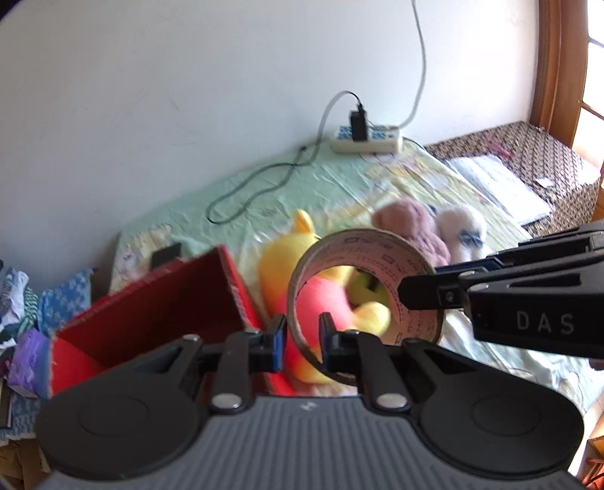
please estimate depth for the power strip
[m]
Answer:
0.603
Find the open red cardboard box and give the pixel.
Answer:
<151, 317>
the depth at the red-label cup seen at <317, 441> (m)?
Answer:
Not found.
